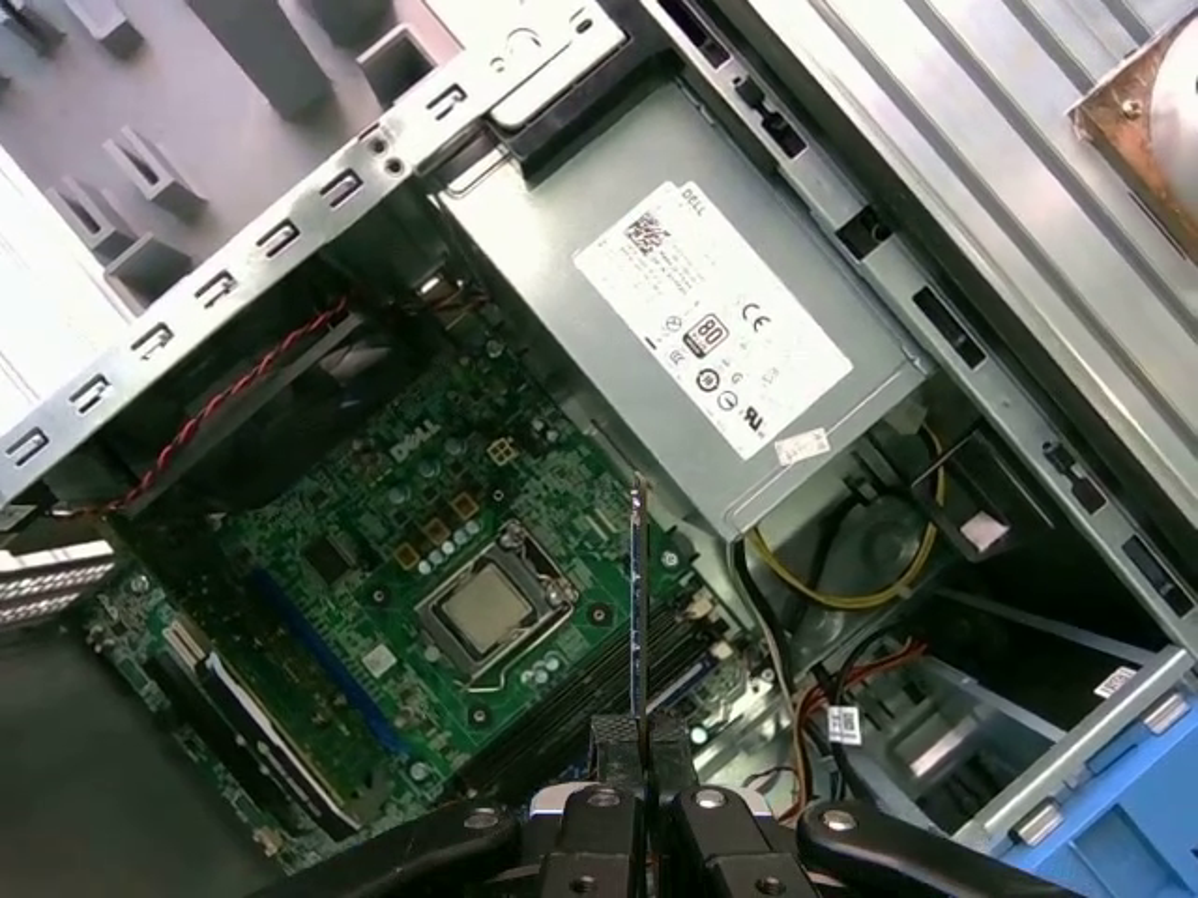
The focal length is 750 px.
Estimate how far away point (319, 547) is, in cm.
35.3
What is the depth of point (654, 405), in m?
0.22
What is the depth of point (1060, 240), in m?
0.38
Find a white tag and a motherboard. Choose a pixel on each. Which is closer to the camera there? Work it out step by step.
White tag: at (717, 318), depth ≈ 21.7 cm
Motherboard: at (384, 644), depth ≈ 35.4 cm
Comparison: 21.7 < 35.4
Closer to the camera: white tag
